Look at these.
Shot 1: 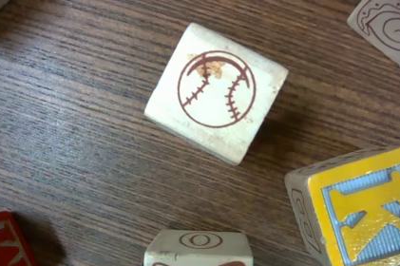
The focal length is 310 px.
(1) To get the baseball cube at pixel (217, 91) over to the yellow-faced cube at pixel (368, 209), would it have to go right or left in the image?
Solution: right
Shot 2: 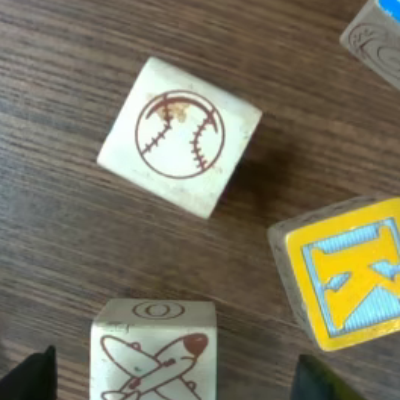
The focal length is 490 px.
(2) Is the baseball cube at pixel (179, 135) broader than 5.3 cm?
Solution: no
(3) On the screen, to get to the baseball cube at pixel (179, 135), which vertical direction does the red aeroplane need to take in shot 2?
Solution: up
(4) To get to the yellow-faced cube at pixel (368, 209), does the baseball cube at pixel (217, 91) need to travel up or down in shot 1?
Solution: down
